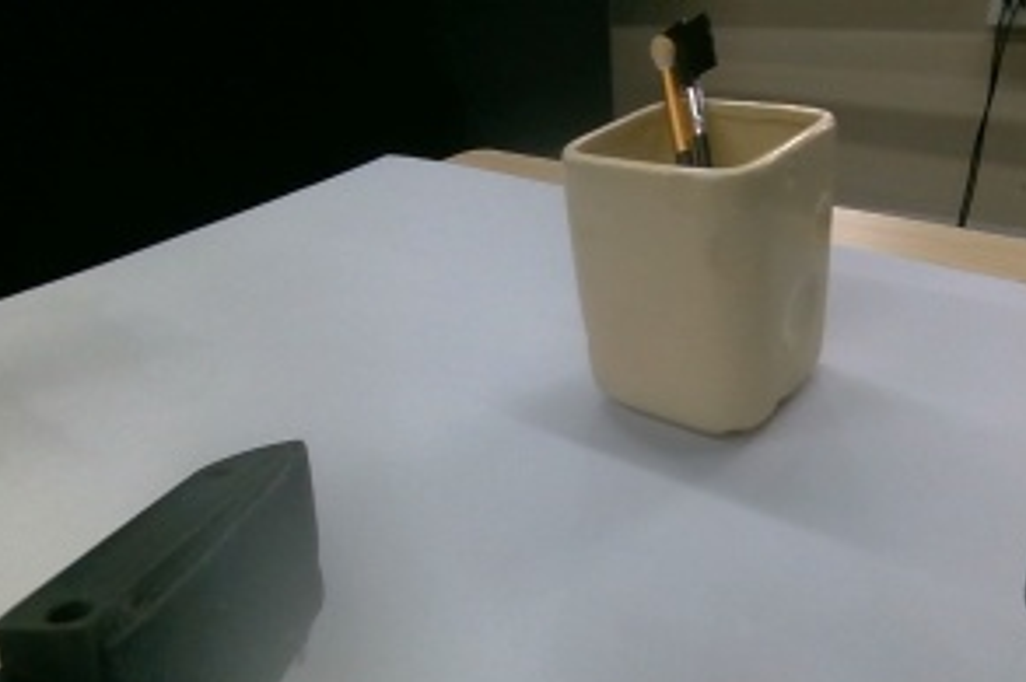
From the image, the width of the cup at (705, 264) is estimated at 9.8 centimetres.
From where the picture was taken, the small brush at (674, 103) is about 30.9 centimetres away.
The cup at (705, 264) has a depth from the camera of 25.6 centimetres.
